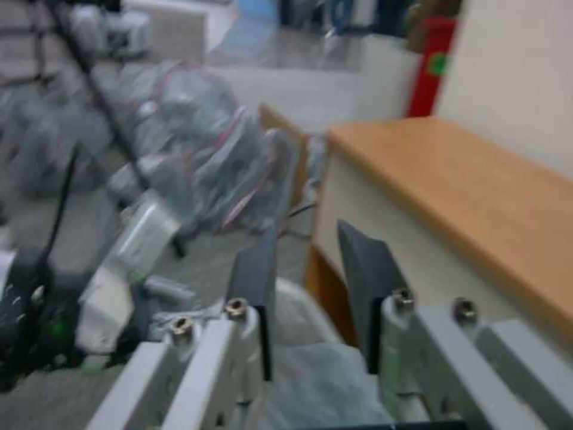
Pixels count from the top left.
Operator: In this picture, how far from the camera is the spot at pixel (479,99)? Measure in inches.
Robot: 23.5 in
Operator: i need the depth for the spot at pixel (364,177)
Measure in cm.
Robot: 42.1 cm
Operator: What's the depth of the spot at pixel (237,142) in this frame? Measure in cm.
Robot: 89.8 cm
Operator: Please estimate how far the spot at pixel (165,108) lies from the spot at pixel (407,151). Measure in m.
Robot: 0.835 m
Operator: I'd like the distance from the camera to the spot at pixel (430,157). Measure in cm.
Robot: 42.2 cm
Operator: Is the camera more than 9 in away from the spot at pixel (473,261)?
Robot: yep
